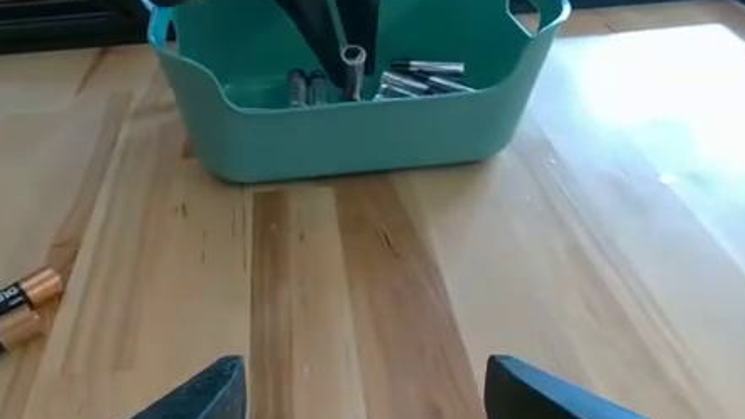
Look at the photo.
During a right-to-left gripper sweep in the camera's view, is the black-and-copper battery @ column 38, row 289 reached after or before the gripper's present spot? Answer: After.
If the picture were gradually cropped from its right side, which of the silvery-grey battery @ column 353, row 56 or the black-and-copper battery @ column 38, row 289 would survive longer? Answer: The black-and-copper battery.
